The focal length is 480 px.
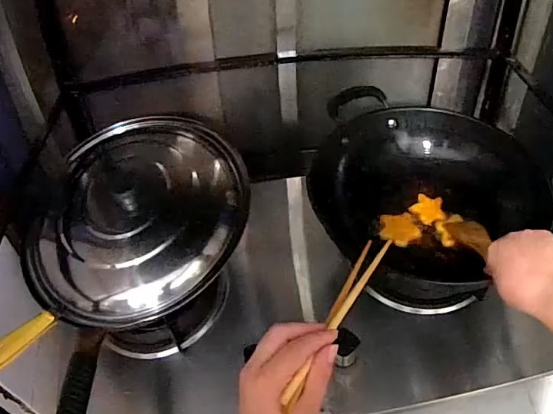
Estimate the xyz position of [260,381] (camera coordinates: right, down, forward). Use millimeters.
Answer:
(-17, 137, 362)

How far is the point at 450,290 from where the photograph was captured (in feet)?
2.20

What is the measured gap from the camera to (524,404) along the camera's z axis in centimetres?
60.3

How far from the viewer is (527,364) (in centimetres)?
75.8

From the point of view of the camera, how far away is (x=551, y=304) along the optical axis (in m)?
0.35

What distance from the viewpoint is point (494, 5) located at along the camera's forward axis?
75.1cm

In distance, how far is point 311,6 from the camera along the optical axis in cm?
72.9

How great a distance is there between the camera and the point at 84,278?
2.092 feet

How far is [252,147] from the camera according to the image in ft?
2.99

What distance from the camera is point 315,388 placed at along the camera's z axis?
14.60 inches
